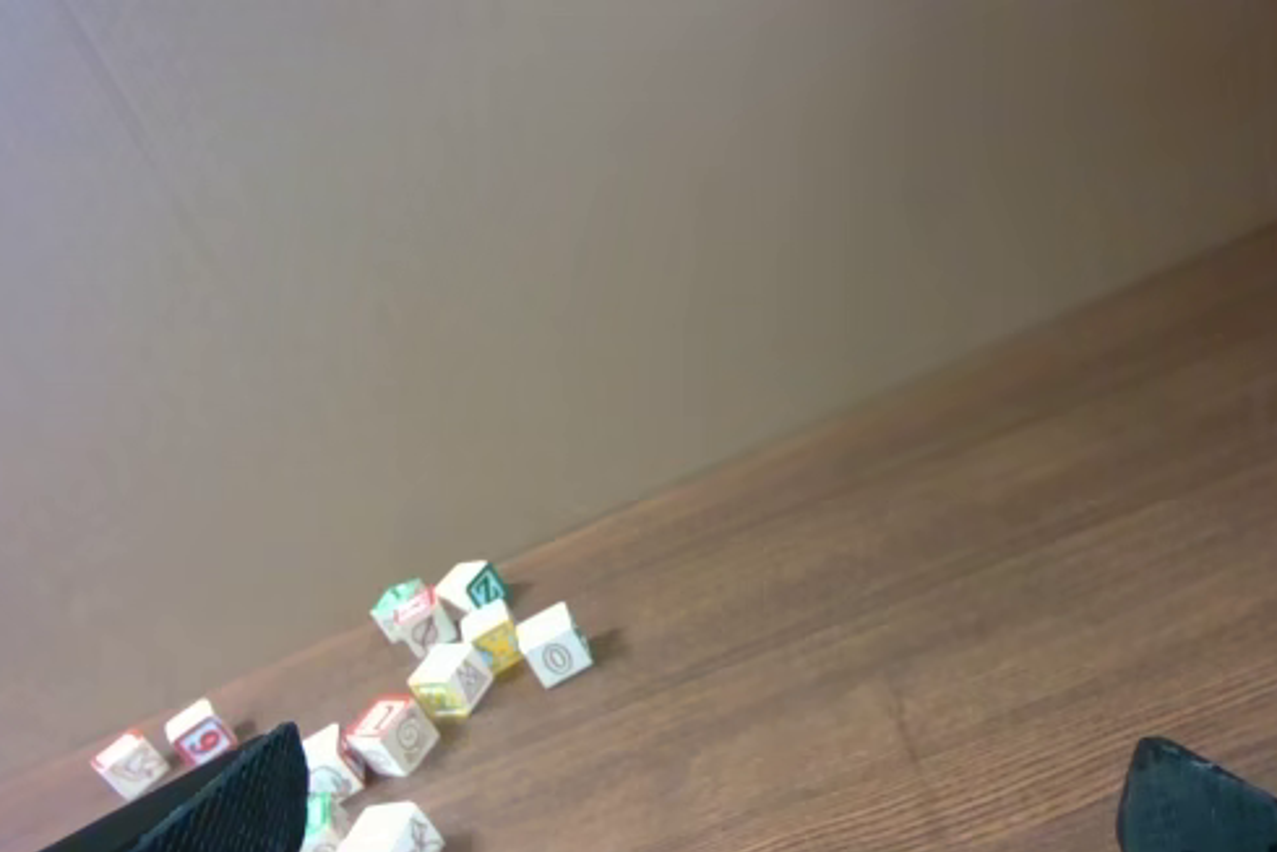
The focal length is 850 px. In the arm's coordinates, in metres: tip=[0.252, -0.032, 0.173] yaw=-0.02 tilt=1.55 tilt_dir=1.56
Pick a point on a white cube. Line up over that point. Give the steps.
White cube: pixel (389, 850)
Going straight down, the gripper lands: below the picture
Gap right in the picture ≈ -0.217 m
Gap up in the picture ≈ 0.180 m
Picture right, in the arm's axes = (cos(yaw), sin(yaw)) = (cos(-0.02), sin(-0.02)) = (1.000, -0.020)
Picture up, in the arm's axes = (-sin(yaw), cos(yaw)) = (0.020, 1.000)
Move = gap right × picture right + gap up × picture up = -0.217 × (1.000, -0.020) + 0.180 × (0.020, 1.000) = (-0.213, 0.184) m
New position = tip + move = (0.252, -0.032) + (-0.213, 0.184) = (0.039, 0.152) m
Length of the move = √((-0.213)² + 0.184²) = 0.281 m
Lined up before the move (within 0.02 m)? 0.281 ≥ 0.02, so no
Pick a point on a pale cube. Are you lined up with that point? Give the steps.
Pale cube: pixel (551, 639)
Going straight down, the gripper lands: below the picture
Gap right in the picture ≈ -0.166 m
Gap up in the picture ≈ 0.305 m
Picture right, in the arm's axes = (cos(yaw), sin(yaw)) = (cos(-0.02), sin(-0.02)) = (1.000, -0.020)
Picture up, in the arm's axes = (-sin(yaw), cos(yaw)) = (0.020, 1.000)
Move = gap right × picture right + gap up × picture up = -0.166 × (1.000, -0.020) + 0.305 × (0.020, 1.000) = (-0.160, 0.308) m
New position = tip + move = (0.252, -0.032) + (-0.160, 0.308) = (0.092, 0.276) m
Length of the move = √((-0.160)² + 0.308²) = 0.347 m
Lined up (within 0.02 m)? 0.347 ≥ 0.02, so no
